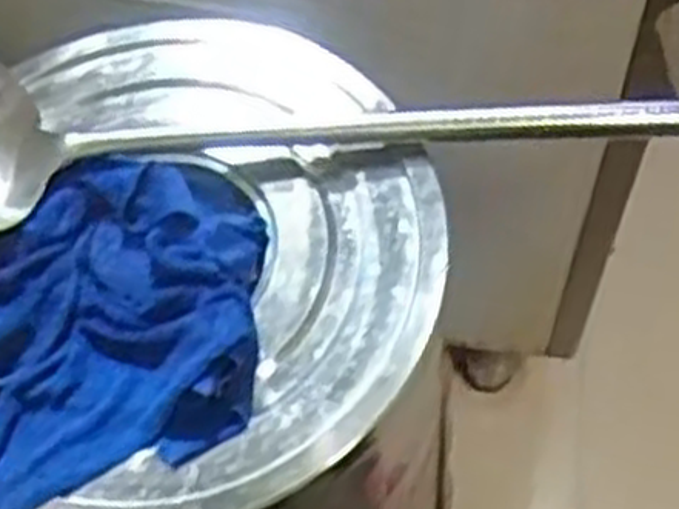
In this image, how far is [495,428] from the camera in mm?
1376

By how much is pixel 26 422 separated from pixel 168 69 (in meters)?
0.229

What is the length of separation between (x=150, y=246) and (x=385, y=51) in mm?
279

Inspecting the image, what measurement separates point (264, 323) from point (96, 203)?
115mm

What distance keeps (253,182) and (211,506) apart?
7.74 inches

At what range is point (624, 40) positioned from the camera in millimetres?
805

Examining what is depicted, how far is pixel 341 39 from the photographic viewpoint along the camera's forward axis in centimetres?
82.9

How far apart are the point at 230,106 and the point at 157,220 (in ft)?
0.335

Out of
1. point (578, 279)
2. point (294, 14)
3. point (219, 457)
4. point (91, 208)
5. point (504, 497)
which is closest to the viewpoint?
point (219, 457)

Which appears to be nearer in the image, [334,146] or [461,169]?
[334,146]

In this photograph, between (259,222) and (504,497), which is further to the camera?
(504,497)

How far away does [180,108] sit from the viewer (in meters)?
0.709

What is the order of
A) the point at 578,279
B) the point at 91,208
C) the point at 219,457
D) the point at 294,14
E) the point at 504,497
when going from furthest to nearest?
the point at 504,497, the point at 578,279, the point at 294,14, the point at 91,208, the point at 219,457

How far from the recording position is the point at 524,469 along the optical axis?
1.395 meters

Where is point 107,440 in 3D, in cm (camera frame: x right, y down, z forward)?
(-11.8, 9.5, 59.8)

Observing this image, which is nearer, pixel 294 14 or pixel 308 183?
pixel 308 183

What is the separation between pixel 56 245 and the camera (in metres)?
0.644

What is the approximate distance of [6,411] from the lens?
60.5 cm

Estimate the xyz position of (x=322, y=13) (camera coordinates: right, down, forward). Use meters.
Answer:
(-0.012, -0.167, 0.804)

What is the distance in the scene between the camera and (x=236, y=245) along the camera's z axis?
0.643 meters

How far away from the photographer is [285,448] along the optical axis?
23.26 inches

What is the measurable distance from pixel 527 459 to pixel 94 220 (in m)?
0.867

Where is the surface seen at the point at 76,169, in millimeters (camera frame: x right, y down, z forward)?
(-149, -48, 664)
